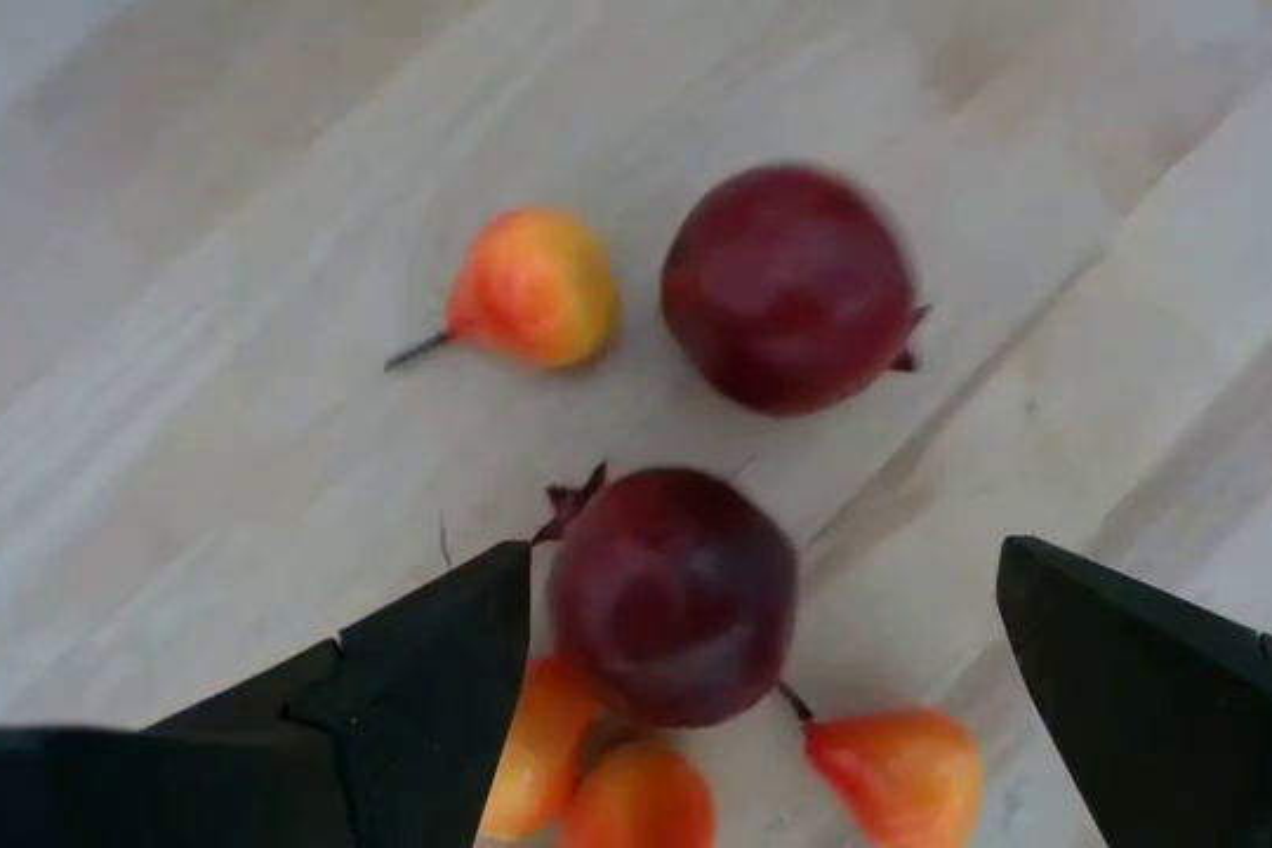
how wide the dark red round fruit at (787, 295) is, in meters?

Approx. 0.043 m.

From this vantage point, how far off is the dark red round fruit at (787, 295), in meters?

Approx. 0.130 m.

